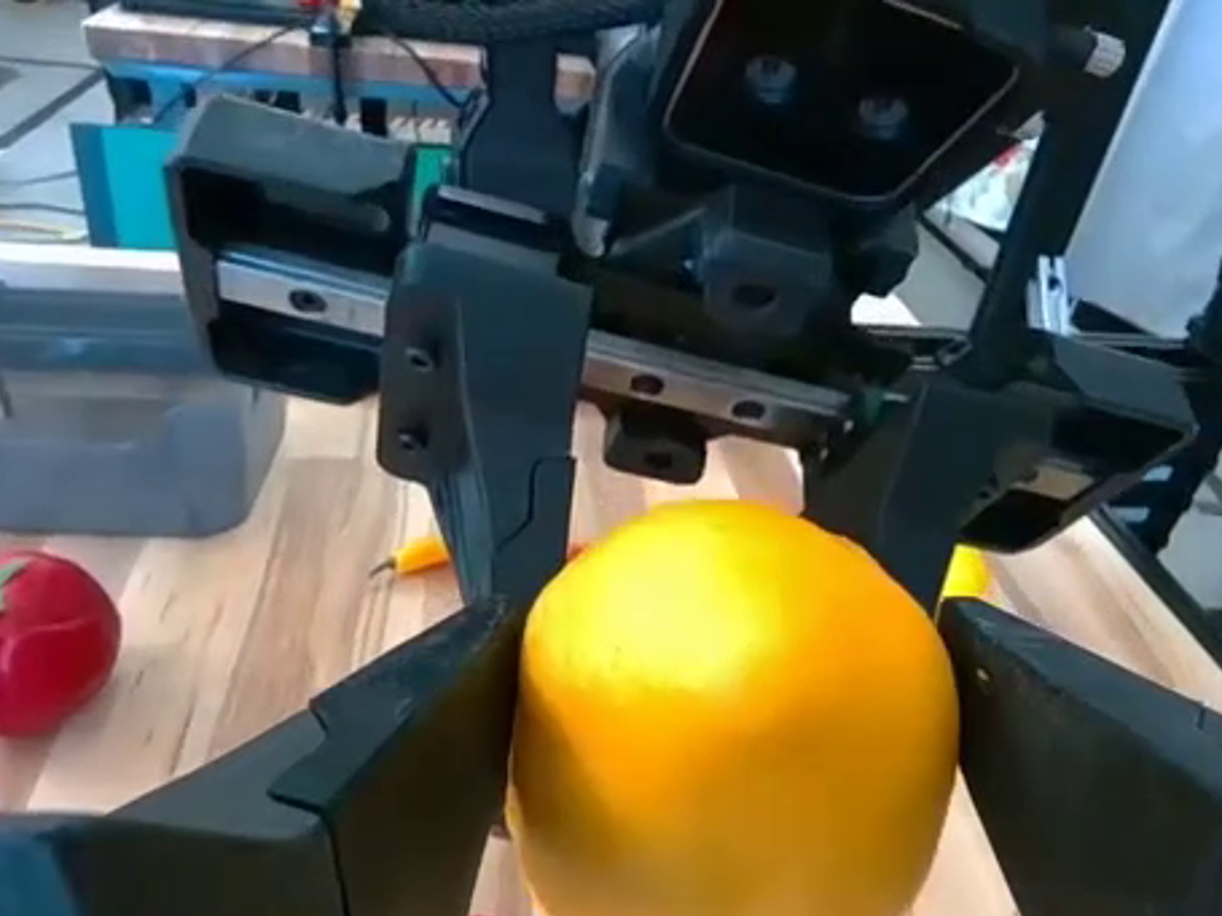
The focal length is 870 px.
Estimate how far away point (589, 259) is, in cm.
14.7
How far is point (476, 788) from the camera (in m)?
0.087
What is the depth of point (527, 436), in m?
0.129
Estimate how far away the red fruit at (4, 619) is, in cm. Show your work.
True size ≈ 6.5 cm
Edge pixels: (4, 554), (4, 734)
Apparent size = 734 − 554 = 180 px
Distance from the camera = focal length × true size / apparent size = 870 × 6.5 / 180 = 31.4 cm
